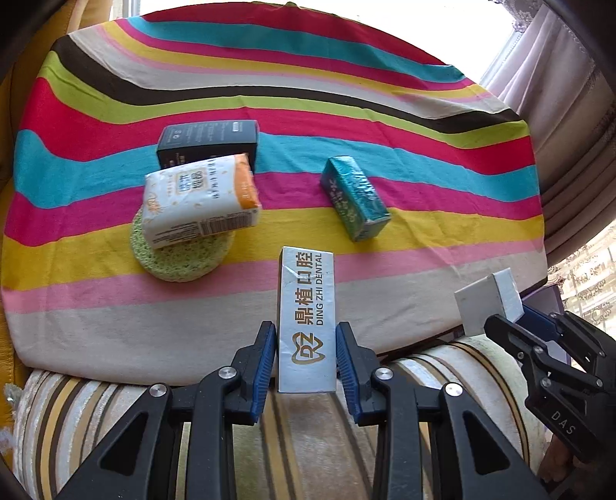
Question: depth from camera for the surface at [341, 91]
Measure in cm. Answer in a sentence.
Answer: Along the camera's viewing axis, the surface at [341, 91] is 33.4 cm out.

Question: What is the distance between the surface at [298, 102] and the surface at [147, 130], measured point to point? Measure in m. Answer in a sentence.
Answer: The distance from the surface at [298, 102] to the surface at [147, 130] is 0.206 m.

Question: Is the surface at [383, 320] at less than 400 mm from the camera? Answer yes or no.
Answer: Yes.

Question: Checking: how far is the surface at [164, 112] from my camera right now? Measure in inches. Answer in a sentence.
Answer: Relative to the camera, the surface at [164, 112] sits at a depth of 8.6 in.

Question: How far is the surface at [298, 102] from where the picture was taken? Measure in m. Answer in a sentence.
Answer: The camera sees the surface at [298, 102] at a depth of 0.278 m.

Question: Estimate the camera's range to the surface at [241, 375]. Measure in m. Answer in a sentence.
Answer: The camera sees the surface at [241, 375] at a depth of 0.077 m.

